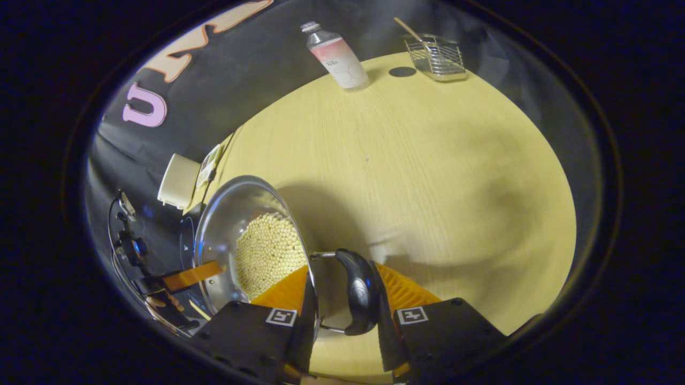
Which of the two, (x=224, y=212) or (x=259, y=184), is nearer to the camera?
(x=259, y=184)

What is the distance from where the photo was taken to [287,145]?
29.6 centimetres

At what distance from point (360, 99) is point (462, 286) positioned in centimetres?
33.8

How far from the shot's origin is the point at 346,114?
0.255m

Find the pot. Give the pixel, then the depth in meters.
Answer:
(225, 224), 0.242 meters

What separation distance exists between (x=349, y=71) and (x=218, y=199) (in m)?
0.322

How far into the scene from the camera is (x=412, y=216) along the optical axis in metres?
0.166

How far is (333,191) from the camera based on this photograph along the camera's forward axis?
21.8 centimetres

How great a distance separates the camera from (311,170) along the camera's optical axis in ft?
0.809

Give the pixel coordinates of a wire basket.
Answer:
(434, 56)

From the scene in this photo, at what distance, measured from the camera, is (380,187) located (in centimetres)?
19.1

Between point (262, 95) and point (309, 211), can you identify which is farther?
point (262, 95)

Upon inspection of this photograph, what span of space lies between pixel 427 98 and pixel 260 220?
1.105 ft

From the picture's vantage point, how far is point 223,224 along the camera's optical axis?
0.241 meters

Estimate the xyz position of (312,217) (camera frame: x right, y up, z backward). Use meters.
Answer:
(-0.040, -0.031, -0.219)

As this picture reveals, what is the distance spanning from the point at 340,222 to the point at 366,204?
0.038m

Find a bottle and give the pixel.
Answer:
(337, 53)

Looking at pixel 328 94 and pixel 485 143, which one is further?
pixel 328 94

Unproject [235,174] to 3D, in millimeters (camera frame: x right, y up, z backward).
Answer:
(-266, 65, -365)

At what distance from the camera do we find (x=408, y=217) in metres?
0.167
